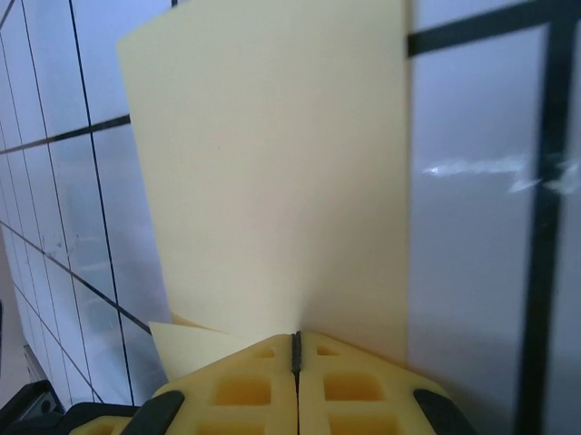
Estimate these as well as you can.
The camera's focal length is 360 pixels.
<question>Am I right that the surface at 287,138 is closer to the camera than the surface at 448,402, or not? Answer yes or no.</question>
<answer>No.</answer>
<question>What's the camera's distance to the surface at 15,161? Report lengths in millimeters.</question>
<answer>366</answer>
<question>Tell me which of the surface at 517,371 and the surface at 100,97 sits nearer to the lens.</question>
<answer>surface at 517,371</answer>
<question>Compute the norm of the vector from the surface at 287,138 to the surface at 517,371. Report lengths in millimeters.</question>
<answer>65</answer>
